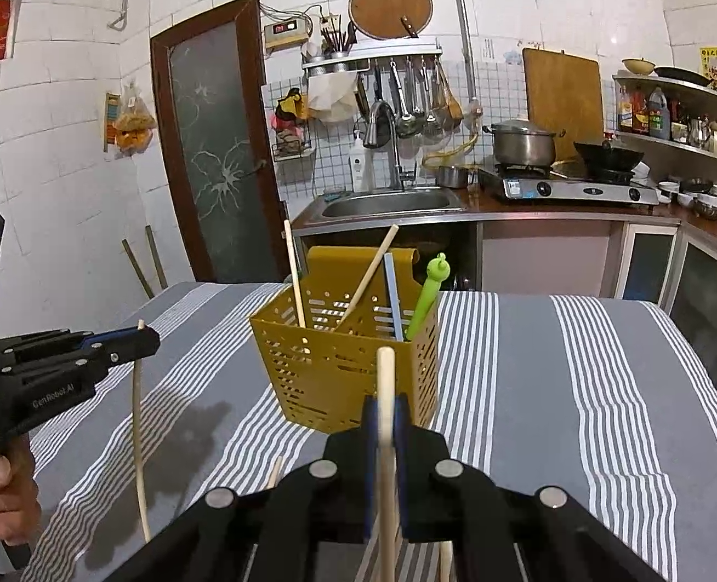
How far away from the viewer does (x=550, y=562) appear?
1.73 inches

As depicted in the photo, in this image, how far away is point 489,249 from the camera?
1063 mm

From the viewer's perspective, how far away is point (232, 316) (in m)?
0.564

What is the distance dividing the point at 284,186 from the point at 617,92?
180.0 cm

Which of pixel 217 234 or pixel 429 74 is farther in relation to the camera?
pixel 217 234

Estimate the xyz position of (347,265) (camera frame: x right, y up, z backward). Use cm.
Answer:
(-1.0, 2.3, -31.2)

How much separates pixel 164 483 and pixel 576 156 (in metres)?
1.828

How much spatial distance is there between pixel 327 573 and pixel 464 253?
109.7cm

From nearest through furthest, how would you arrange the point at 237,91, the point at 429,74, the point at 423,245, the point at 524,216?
the point at 524,216
the point at 423,245
the point at 429,74
the point at 237,91

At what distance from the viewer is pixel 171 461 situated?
0.963 feet

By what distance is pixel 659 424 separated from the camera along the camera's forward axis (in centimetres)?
22.3

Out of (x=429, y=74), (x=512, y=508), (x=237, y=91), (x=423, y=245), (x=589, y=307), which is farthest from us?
(x=237, y=91)

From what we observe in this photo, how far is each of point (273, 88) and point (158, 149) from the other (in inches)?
28.49

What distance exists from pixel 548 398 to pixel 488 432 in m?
0.083

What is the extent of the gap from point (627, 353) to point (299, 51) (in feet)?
5.322

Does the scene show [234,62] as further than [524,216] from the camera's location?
Yes

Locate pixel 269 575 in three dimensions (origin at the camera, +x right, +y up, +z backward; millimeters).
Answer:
(-17, -51, -43)

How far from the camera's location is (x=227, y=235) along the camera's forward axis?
173.1 centimetres

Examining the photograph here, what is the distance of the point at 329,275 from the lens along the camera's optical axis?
0.326 meters

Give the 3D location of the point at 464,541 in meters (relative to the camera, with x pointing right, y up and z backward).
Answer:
(0.020, -0.050, -0.051)

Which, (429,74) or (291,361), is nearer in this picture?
(291,361)

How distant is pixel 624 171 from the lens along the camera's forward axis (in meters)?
0.968

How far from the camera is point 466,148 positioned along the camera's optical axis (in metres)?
1.369
